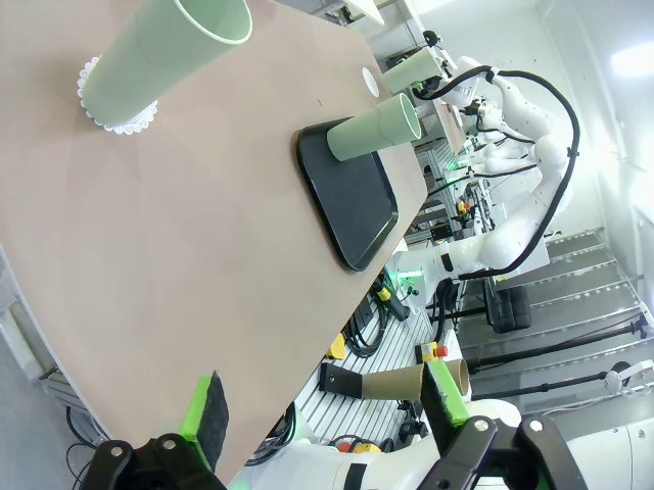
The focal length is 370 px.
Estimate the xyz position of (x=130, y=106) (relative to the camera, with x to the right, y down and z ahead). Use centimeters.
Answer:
(-17.1, -12.4, 27.6)

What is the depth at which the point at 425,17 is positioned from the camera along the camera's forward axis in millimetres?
3764

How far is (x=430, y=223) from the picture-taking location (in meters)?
3.001

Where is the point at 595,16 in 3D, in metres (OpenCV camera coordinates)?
(2.666, -2.306, 2.438)

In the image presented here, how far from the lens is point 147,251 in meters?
0.316

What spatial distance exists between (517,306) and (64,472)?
140.86 inches

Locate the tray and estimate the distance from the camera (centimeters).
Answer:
[353,199], 70.1 centimeters

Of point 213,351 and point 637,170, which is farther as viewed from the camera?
point 637,170

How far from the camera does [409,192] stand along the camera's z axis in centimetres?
103.5

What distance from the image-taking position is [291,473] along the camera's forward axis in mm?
482

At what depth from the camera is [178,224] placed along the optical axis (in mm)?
353

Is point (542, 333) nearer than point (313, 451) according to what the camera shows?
No

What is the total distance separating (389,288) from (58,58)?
36.14 inches

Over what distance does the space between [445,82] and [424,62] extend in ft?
0.403

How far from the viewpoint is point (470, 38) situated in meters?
3.838

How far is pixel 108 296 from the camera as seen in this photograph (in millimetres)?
272

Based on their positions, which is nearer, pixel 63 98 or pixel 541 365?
pixel 63 98

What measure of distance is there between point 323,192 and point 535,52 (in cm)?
454.6
